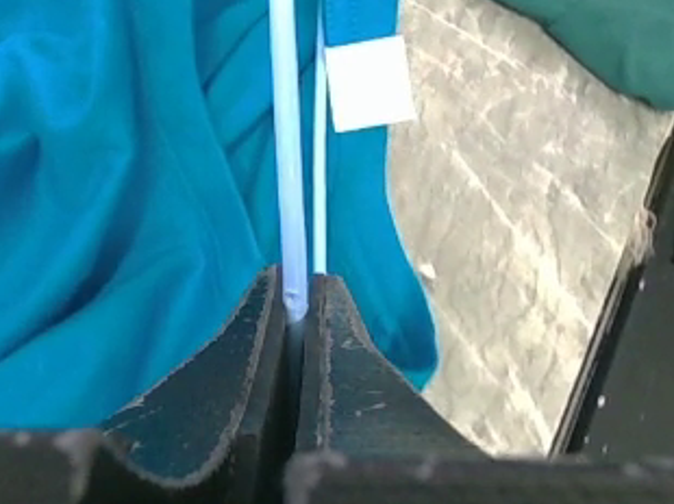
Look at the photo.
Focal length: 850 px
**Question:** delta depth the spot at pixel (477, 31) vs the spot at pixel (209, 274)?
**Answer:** 10.9 centimetres.

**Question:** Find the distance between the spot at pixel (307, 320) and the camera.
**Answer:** 11.8 centimetres.

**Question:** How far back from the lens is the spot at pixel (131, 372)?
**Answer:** 25.5 centimetres.

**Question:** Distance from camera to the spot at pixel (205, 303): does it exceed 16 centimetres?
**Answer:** Yes.

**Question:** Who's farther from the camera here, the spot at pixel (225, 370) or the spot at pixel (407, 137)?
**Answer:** The spot at pixel (407, 137).

